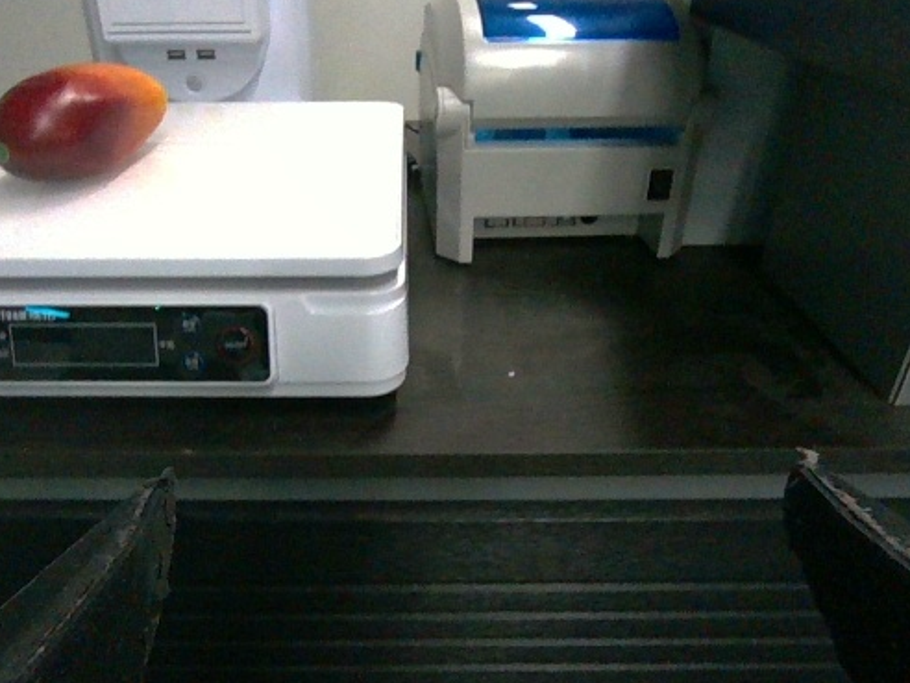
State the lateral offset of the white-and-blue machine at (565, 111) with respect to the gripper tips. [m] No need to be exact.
0.09 metres to the right
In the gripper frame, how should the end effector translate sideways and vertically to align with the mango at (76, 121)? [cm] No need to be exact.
18 centimetres to the left and 3 centimetres down
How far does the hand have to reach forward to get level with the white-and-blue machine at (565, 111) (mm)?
403 millimetres
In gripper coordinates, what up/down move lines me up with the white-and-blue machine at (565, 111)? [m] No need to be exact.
0.05 metres down
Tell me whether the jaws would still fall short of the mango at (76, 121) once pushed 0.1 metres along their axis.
yes
